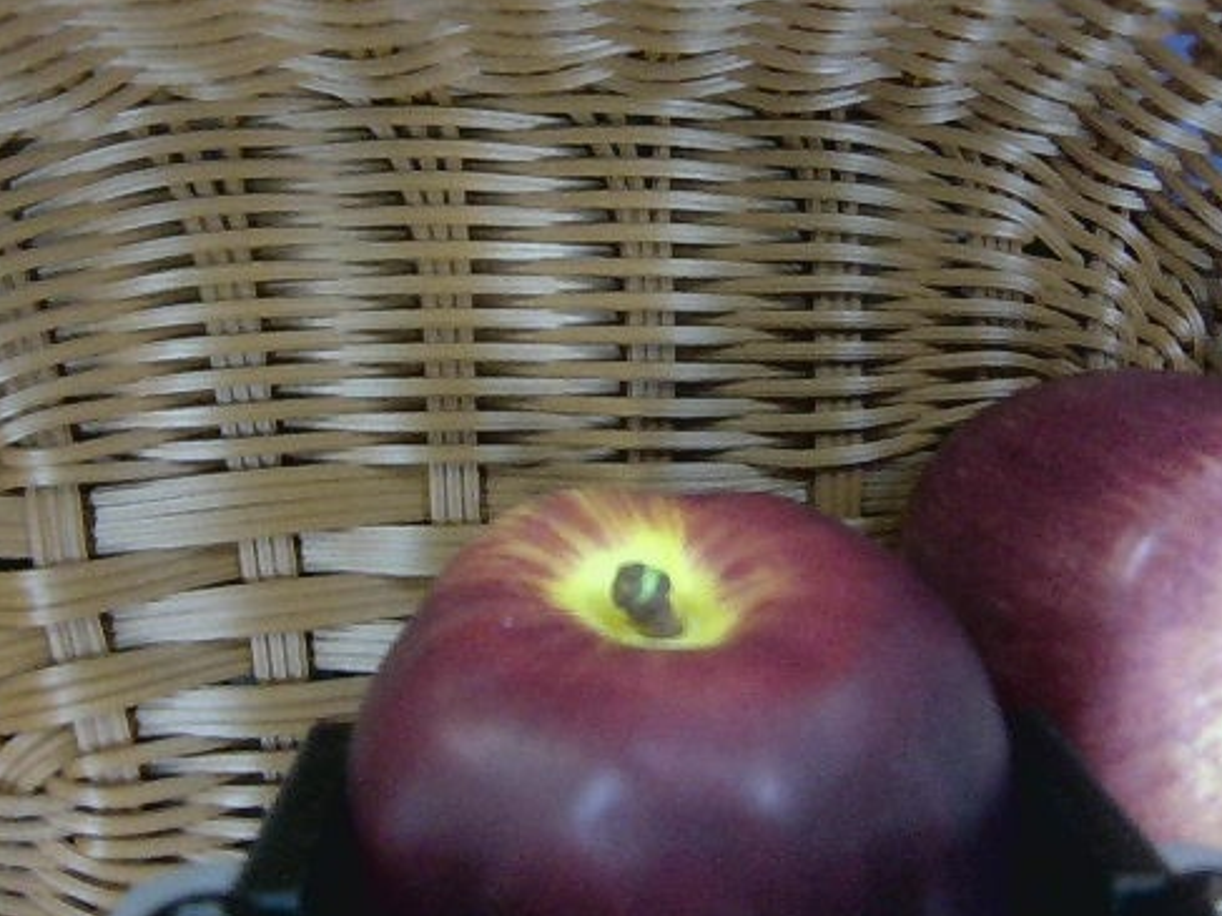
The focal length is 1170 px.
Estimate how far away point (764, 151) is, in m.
0.207
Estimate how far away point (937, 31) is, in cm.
19.3
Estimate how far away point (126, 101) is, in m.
0.183
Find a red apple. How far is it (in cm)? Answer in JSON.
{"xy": [661, 713], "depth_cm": 12.2}
